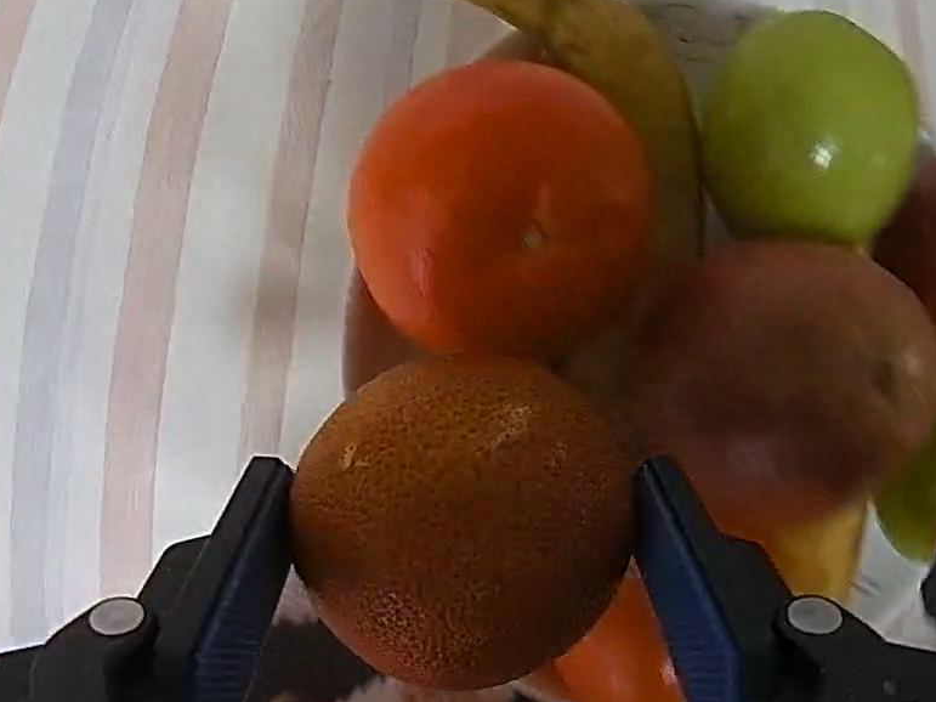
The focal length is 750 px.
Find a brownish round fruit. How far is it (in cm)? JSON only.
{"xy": [464, 527], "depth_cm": 9.5}
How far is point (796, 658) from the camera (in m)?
0.068
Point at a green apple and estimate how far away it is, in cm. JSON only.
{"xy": [807, 111], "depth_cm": 14.8}
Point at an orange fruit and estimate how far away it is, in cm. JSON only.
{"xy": [498, 204], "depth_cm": 13.5}
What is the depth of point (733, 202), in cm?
16.5
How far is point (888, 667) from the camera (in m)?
0.064
